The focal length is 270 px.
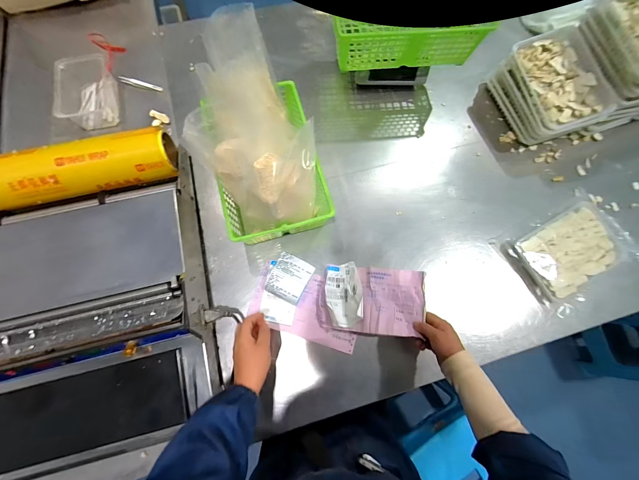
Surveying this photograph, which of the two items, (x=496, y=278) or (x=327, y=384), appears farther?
(x=496, y=278)

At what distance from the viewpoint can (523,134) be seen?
2.259 feet

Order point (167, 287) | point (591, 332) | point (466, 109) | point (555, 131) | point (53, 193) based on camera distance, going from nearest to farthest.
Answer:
point (167, 287), point (53, 193), point (555, 131), point (466, 109), point (591, 332)

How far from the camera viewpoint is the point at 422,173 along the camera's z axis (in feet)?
2.253

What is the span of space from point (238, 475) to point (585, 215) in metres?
0.859

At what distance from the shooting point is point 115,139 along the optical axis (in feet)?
1.750

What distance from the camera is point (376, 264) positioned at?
60.9cm

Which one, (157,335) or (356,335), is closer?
(157,335)

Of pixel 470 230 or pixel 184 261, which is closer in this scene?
pixel 184 261

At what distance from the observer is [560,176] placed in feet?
2.291

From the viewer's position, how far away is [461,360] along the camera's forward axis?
45.2 cm

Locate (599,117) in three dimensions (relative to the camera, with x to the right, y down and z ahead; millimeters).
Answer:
(647, -282, 629)

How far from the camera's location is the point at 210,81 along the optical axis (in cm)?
47.1

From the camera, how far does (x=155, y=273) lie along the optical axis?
1.591ft

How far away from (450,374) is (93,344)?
1.987 feet

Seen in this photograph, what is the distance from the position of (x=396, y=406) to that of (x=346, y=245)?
2.920 ft

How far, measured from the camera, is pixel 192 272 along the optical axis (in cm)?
53.3

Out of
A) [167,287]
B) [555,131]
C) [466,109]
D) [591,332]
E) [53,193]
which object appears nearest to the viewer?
[167,287]

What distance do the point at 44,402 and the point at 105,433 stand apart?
5.08 inches

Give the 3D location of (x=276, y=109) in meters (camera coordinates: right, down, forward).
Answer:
(-0.092, -0.281, 0.584)

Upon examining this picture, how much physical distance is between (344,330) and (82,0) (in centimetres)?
112.4

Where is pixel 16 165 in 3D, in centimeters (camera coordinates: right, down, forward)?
(-56.7, -14.0, 51.0)

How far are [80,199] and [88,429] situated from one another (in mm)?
433
